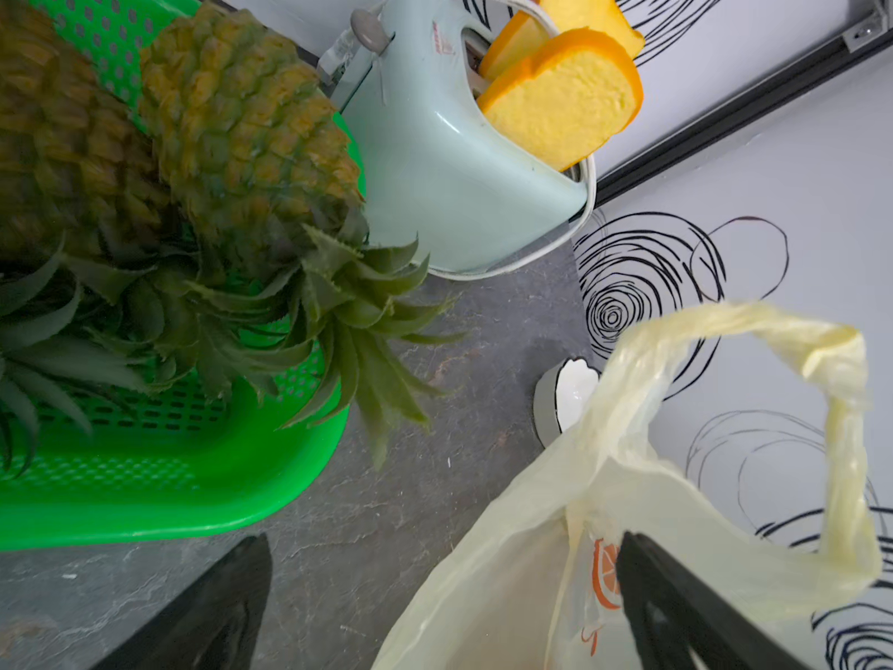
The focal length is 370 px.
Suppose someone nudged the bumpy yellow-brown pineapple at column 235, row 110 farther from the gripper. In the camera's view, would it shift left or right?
left
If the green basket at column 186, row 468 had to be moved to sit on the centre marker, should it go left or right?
right
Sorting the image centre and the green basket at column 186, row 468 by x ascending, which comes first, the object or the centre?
the object
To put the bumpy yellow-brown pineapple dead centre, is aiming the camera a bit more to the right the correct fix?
no
